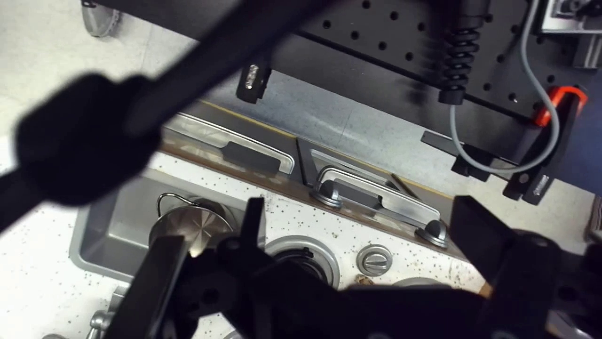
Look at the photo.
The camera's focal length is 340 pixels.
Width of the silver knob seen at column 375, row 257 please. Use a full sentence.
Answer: A gripper closing on the silver knob seen at column 375, row 257 needs an opening of about 5.4 centimeters.
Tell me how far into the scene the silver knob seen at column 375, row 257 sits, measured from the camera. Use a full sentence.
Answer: The camera sees the silver knob seen at column 375, row 257 at a depth of 52.6 centimeters.
